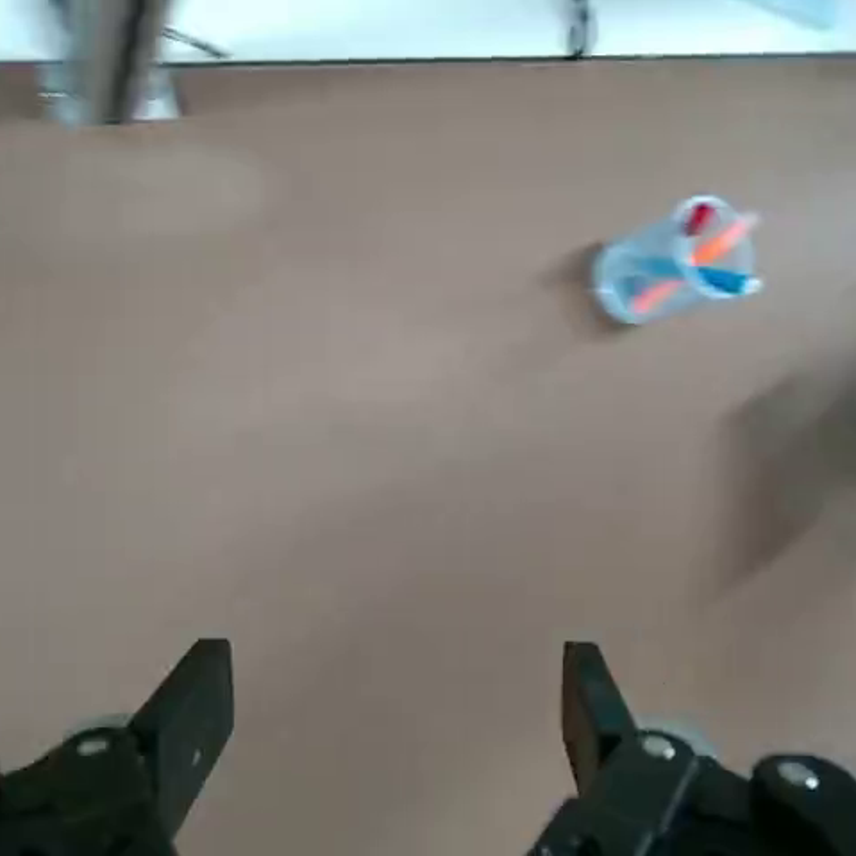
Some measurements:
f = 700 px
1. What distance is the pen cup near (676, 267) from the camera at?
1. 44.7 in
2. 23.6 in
2
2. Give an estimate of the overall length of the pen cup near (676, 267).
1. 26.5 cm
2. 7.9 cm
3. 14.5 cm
3
